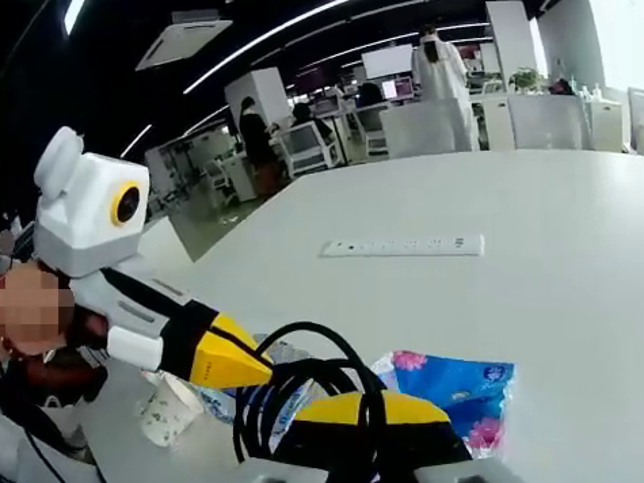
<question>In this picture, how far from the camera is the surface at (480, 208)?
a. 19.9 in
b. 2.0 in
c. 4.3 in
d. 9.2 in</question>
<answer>a</answer>
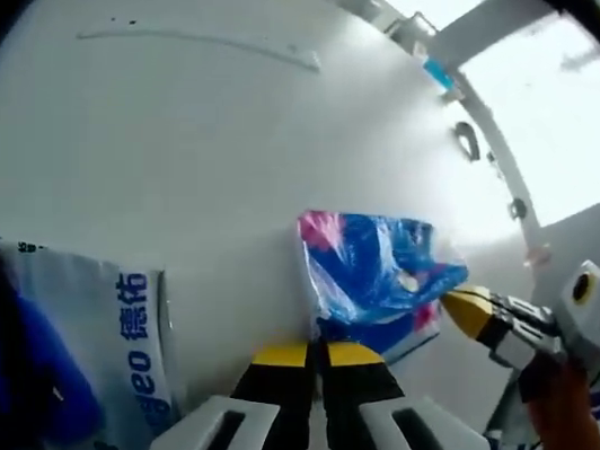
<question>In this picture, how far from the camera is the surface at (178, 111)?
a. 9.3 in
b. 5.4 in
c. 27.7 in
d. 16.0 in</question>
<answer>b</answer>
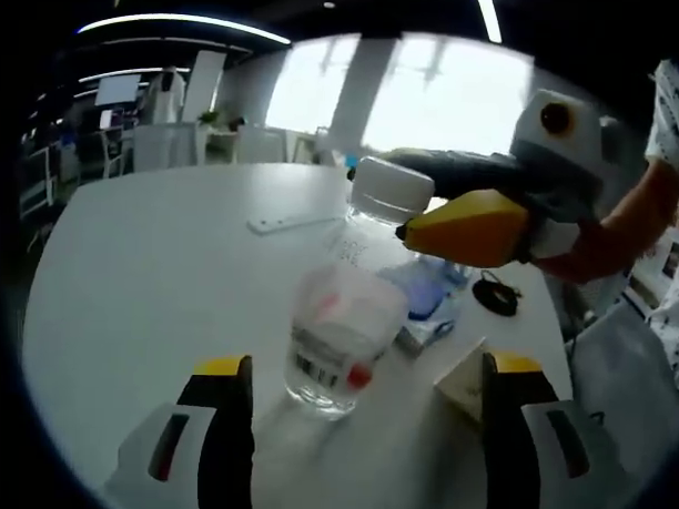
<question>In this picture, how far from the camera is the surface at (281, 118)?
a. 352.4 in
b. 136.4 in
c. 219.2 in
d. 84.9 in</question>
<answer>b</answer>
